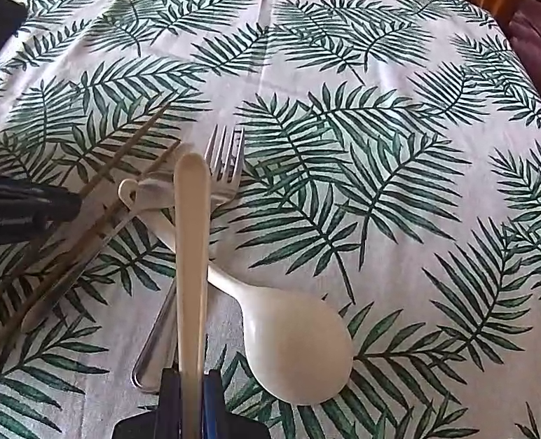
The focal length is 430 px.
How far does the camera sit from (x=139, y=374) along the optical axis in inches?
7.88

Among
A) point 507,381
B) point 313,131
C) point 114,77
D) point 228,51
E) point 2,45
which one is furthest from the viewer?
point 228,51

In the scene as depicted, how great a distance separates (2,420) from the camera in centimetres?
17.5

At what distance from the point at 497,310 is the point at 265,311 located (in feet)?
0.486

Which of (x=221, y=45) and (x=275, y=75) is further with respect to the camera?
(x=221, y=45)

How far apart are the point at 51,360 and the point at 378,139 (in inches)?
10.52

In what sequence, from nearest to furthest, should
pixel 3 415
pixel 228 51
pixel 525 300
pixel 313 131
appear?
1. pixel 3 415
2. pixel 525 300
3. pixel 313 131
4. pixel 228 51

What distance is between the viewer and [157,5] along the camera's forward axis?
452mm

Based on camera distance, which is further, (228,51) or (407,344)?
(228,51)

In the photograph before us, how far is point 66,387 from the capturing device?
19.1 cm

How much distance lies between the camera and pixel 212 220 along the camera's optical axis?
0.262 m

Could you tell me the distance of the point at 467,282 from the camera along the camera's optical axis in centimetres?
24.7

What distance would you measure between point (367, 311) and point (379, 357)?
0.088 ft

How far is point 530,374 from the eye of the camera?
0.698ft

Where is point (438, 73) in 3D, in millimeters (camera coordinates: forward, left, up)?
(390, -170, 146)

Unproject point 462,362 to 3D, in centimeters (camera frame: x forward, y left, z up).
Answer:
(21.6, -11.1, -7.5)

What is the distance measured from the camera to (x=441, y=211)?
0.281 meters

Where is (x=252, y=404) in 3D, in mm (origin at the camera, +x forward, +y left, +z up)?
(196, 7, -89)

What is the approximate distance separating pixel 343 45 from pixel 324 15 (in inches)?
2.59

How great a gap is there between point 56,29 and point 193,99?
0.236m

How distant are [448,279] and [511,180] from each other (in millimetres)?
124

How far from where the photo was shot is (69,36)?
0.411 metres

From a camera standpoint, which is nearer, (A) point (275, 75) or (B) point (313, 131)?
(B) point (313, 131)
